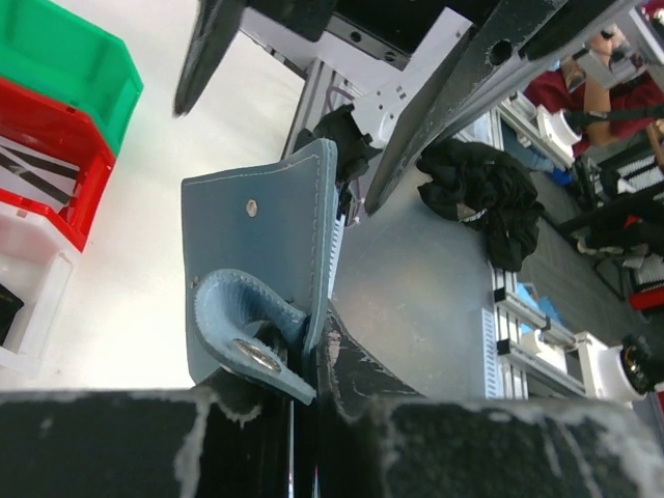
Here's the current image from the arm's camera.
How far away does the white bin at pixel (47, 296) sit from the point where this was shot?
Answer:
The white bin at pixel (47, 296) sits about 14.8 inches away.
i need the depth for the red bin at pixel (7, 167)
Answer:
16.8 inches.
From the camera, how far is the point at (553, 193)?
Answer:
150.9 inches, roughly.
